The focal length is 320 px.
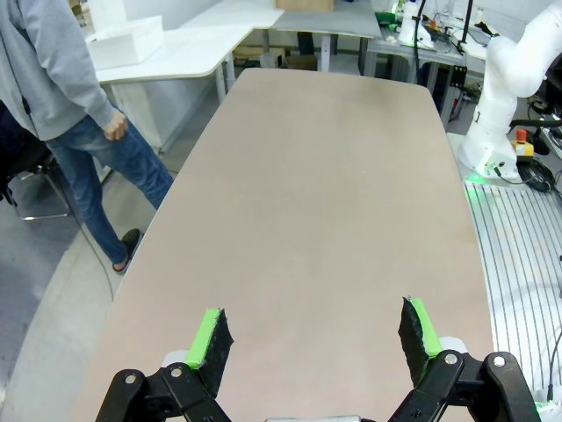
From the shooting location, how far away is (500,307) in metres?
0.568

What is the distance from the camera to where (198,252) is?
0.515m

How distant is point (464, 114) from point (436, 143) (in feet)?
7.306

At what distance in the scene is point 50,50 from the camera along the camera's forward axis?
1.999ft

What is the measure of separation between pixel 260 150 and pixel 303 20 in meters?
1.510

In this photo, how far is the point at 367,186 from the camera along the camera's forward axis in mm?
610

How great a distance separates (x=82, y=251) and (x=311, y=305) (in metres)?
1.724

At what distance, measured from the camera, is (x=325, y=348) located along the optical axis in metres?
0.409

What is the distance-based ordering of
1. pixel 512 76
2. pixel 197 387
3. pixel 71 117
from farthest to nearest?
pixel 71 117, pixel 512 76, pixel 197 387

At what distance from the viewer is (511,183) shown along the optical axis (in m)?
0.813

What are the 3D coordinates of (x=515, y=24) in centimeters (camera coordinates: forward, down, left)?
(245.6, -221.9, -270.1)

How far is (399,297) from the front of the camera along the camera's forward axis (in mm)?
453

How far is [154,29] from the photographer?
3.951ft

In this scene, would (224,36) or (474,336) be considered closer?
(474,336)

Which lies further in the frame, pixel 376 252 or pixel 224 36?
pixel 224 36

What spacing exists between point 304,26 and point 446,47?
3.198 ft

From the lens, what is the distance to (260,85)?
0.900 meters

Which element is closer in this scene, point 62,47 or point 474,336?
point 474,336

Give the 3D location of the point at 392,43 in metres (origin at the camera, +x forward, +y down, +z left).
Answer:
(1.659, -1.047, -0.671)

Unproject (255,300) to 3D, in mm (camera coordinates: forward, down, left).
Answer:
(458, 123, 39)

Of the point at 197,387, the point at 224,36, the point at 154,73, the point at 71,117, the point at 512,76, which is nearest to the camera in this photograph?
the point at 197,387

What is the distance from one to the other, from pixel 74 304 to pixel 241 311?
58.42 inches

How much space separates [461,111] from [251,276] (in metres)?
2.779
